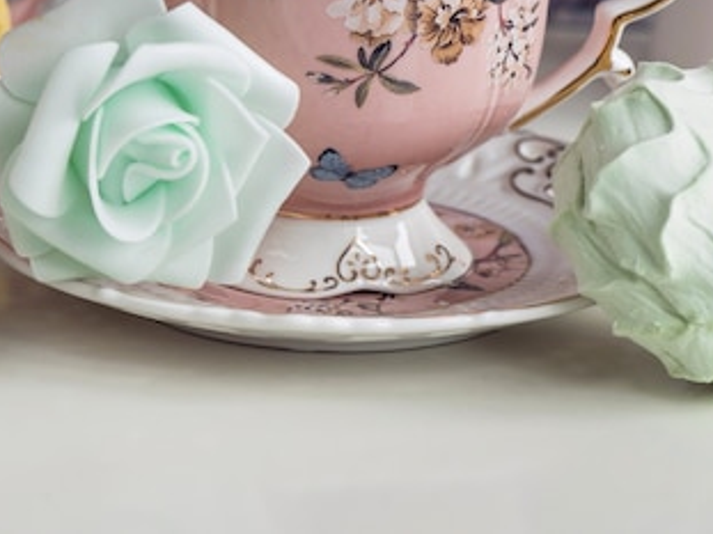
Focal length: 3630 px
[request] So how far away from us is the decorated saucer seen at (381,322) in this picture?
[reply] Estimated at 66 cm.
